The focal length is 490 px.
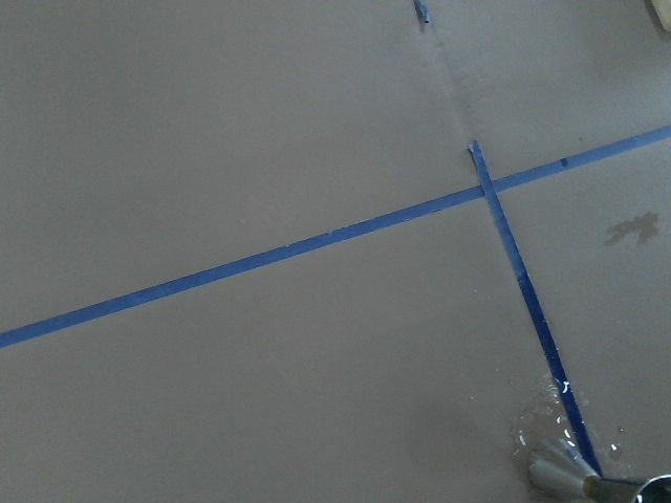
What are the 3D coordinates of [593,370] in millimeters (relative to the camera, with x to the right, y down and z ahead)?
(199, 90, 375)

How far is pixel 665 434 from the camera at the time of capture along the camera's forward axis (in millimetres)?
372

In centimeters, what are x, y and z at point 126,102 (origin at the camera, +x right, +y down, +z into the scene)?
(-16.1, -11.7, 37.4)

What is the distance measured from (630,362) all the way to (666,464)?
0.08 meters

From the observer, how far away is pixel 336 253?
14.59 inches

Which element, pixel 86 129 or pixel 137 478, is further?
pixel 86 129

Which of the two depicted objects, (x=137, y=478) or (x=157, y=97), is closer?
(x=137, y=478)

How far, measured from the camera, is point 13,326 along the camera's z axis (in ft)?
1.11

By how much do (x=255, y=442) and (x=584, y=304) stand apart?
10.70 inches

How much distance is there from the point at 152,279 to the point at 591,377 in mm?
339

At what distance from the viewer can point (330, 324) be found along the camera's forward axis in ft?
1.19

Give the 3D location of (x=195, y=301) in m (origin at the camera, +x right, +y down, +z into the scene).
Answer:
(-0.102, 0.034, 0.354)

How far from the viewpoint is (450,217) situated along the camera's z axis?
0.38m

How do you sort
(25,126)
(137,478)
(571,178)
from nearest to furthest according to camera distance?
(137,478) → (25,126) → (571,178)

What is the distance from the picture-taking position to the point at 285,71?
1.283 feet

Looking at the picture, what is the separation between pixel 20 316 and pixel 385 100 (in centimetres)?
31.6

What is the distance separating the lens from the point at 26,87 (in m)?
0.37

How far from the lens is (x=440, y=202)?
0.39 metres

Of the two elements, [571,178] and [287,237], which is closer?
[287,237]

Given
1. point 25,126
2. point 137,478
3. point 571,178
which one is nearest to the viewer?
point 137,478

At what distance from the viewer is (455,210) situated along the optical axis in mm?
386

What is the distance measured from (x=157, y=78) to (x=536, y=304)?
1.126ft

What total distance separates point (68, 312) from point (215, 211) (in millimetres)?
125
